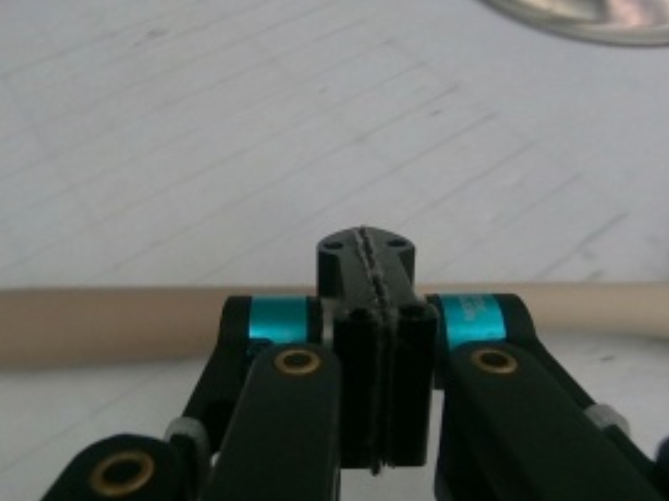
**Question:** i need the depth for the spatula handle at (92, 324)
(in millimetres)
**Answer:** Roughly 140 mm

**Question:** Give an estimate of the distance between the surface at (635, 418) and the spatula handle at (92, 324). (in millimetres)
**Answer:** Roughly 142 mm

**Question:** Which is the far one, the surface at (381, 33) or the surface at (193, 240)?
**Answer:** The surface at (381, 33)

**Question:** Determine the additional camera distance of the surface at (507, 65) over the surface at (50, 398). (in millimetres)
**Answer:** Roughly 87 mm

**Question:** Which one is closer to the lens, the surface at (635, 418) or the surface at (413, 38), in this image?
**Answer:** The surface at (635, 418)

